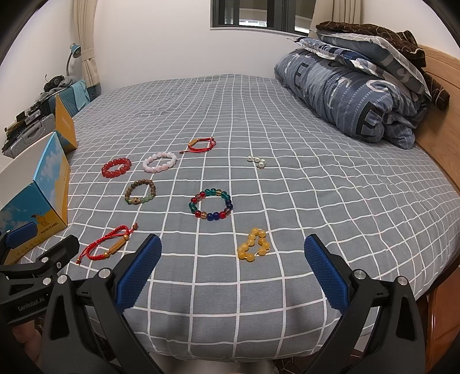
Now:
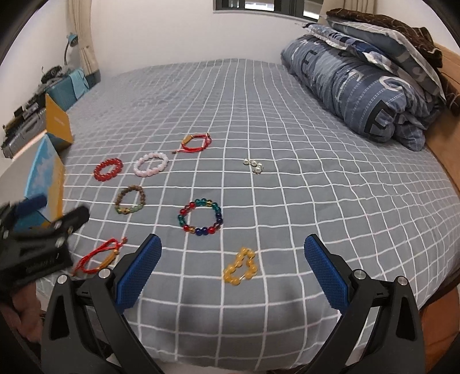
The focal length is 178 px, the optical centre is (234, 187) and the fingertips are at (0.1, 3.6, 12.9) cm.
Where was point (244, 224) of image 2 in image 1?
[253, 209]
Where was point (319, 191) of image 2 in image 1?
[319, 181]
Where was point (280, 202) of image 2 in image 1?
[284, 190]
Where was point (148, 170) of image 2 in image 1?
[158, 166]
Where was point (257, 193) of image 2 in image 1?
[262, 183]
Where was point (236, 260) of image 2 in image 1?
[248, 240]
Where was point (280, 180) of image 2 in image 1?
[282, 173]
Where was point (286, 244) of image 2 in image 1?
[294, 225]
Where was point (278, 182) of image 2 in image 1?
[281, 174]
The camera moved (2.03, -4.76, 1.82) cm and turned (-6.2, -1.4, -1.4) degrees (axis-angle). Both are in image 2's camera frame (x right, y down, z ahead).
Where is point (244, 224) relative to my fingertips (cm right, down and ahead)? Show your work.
Same point in image 1: (253, 209)
Lens distortion: small
Corrected for the turn = (253, 209) rotated by (6.2, 1.4, 1.4) degrees = (257, 190)
Parallax in y = 190 - 224 = -34 px
Pixels from centre = 190 - 187 = 3 px
Depth = (focal length * move down - pixels from centre * move ahead) / parallax = (178 * (-4.76) - 3 * 1.82) / (-34) = (-847.28 - 5.46) / (-34) = -852.74 / (-34) = 25.1 cm
Right of the camera ≈ 1.4 cm
Down from the camera ≈ 5.4 cm
From the fingertips = (right, down, depth) - fingertips = (1.4, 5.4, 25.1) - (0.1, 3.6, 12.9) = (1.3, 1.8, 12.2) cm
Is that point where the fingertips would close? no
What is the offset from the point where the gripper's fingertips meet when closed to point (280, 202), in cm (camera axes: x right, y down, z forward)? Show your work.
Same point in image 1: (284, 190)
Lens distortion: small
Corrected for the turn = (284, 190) rotated by (6.2, 1.4, 1.4) degrees = (289, 172)
Parallax in y = 172 - 202 = -30 px
Pixels from centre = 172 - 187 = -15 px
Depth = (focal length * move down - pixels from centre * move ahead) / parallax = (178 * (-4.76) - (-15) * 1.82) / (-30) = (-847.28 - (-27.3)) / (-30) = -819.98 / (-30) = 27.3 cm
Right of the camera ≈ 7.2 cm
Down from the camera ≈ 2.4 cm
From the fingertips = (right, down, depth) - fingertips = (7.2, 2.4, 27.3) - (0.1, 3.6, 12.9) = (7.1, -1.2, 14.4) cm
Is that point where the fingertips would close? no
